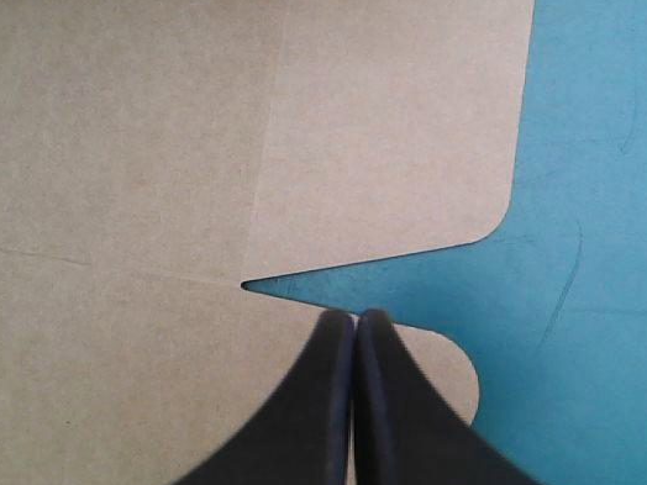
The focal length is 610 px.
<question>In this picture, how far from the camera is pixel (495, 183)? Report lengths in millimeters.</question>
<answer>about 230 millimeters</answer>
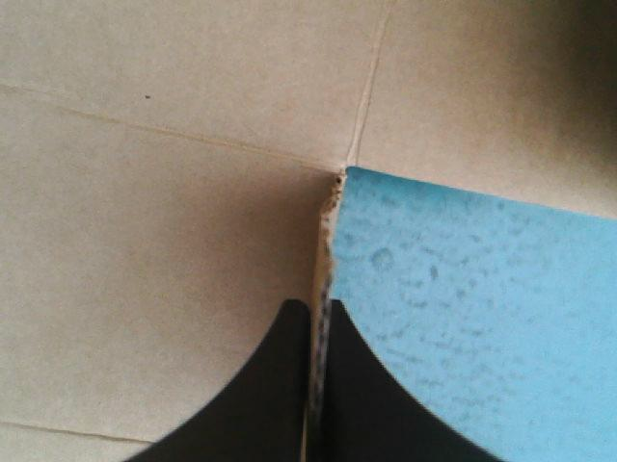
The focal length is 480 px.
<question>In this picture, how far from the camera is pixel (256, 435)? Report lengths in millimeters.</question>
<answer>about 65 millimeters</answer>
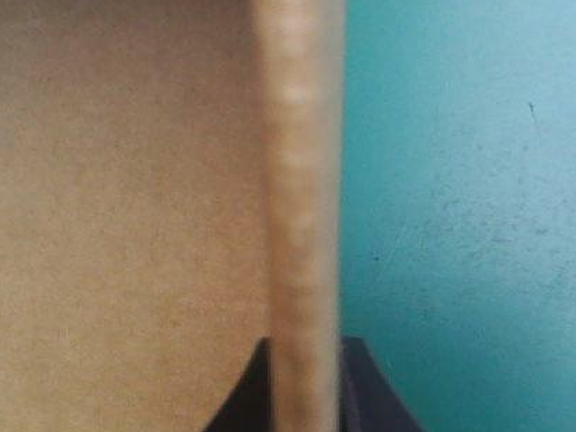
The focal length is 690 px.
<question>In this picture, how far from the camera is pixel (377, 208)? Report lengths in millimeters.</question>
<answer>about 390 millimeters</answer>
